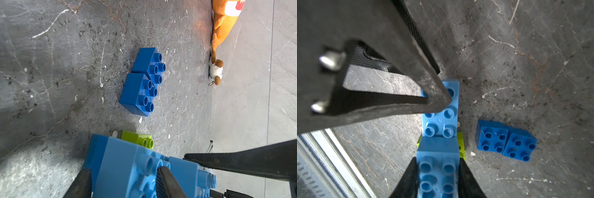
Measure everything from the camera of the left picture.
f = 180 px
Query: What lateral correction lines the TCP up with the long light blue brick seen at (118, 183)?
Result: left by 0.1 inches
